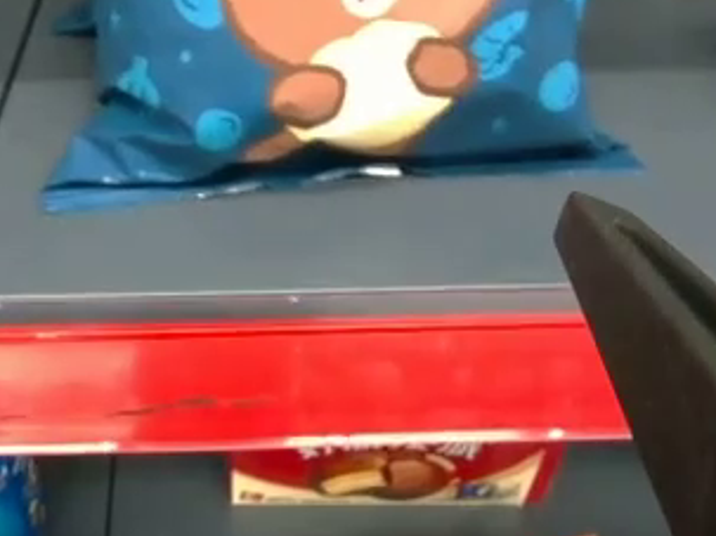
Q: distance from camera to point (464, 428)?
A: 264 millimeters.
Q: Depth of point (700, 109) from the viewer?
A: 361 millimeters.
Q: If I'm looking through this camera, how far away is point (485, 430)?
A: 266 millimeters.
